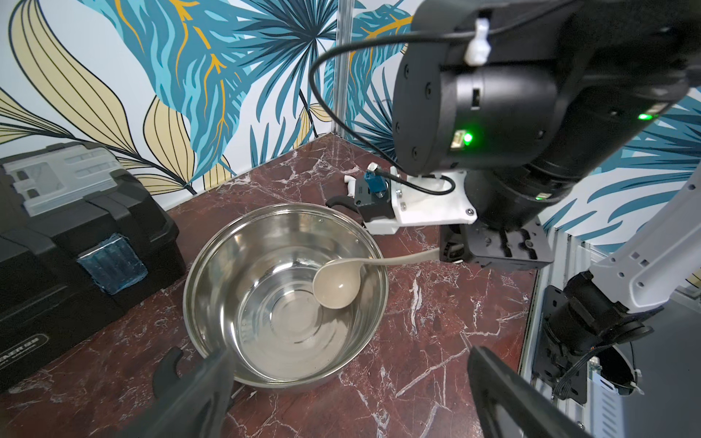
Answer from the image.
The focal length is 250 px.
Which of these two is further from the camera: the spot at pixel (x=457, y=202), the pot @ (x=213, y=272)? The pot @ (x=213, y=272) is farther.
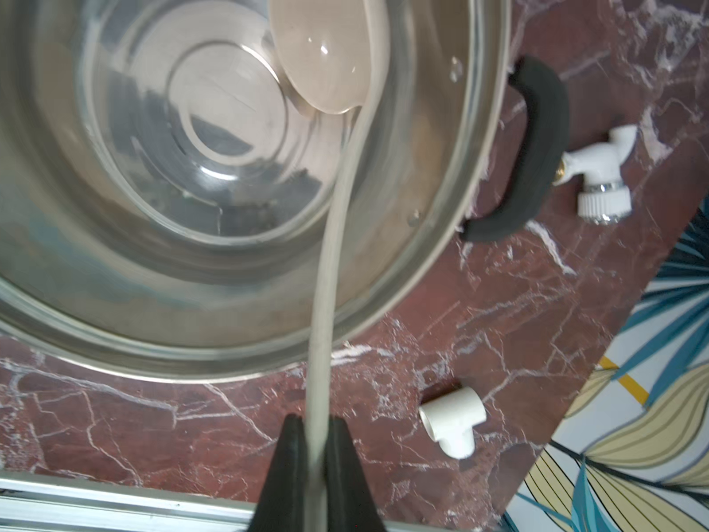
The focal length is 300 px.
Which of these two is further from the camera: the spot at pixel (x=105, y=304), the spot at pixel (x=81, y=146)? The spot at pixel (x=81, y=146) is farther.
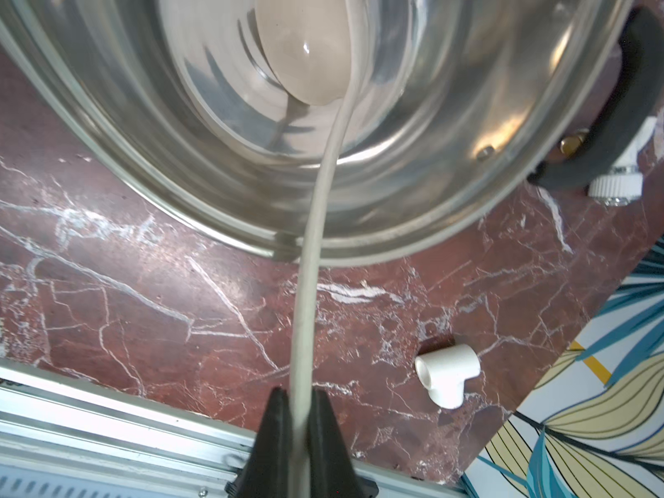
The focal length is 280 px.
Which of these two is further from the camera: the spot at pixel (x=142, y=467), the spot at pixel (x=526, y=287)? The spot at pixel (x=526, y=287) is farther.
